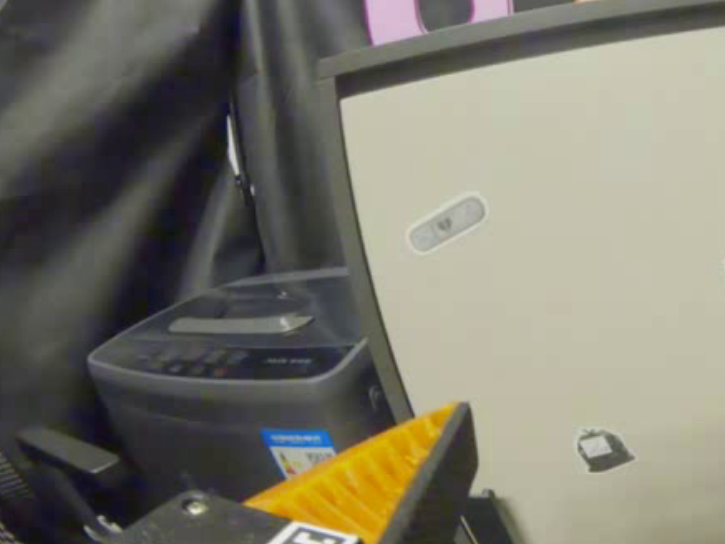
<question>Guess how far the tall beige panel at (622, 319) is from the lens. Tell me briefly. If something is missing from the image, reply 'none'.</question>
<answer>In camera coordinates, the tall beige panel at (622, 319) has a depth of 26.6 centimetres.</answer>
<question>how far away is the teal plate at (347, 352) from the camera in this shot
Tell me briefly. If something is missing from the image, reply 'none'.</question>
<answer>none</answer>
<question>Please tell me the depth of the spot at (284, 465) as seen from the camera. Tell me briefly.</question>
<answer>The spot at (284, 465) is at a depth of 39.1 centimetres.</answer>
